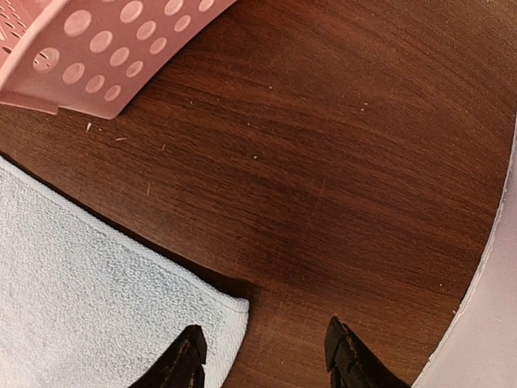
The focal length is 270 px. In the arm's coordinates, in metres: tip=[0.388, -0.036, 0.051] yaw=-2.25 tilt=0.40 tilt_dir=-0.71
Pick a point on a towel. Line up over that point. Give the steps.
Towel: pixel (94, 305)
Spot straight below the gripper: (265, 298)
Offset right in the image ≈ -0.103 m
Offset up in the image ≈ -0.011 m
Image right, in the arm's axes = (cos(yaw), sin(yaw)) = (cos(-2.25), sin(-2.25)) = (-0.628, -0.778)
Image up, in the arm's axes = (-sin(yaw), cos(yaw)) = (0.778, -0.628)
Move = offset right · image right + offset up · image up = -0.103 · (-0.628, -0.778) + (-0.011) · (0.778, -0.628) = (0.056, 0.087) m
Target = tip + move = (0.388, -0.036) + (0.056, 0.087) = (0.444, 0.051) m
Distance to move = √(0.056² + 0.087²) = 0.103 m
Already lined up (within 0.02 m)? 0.103 ≥ 0.02, so no
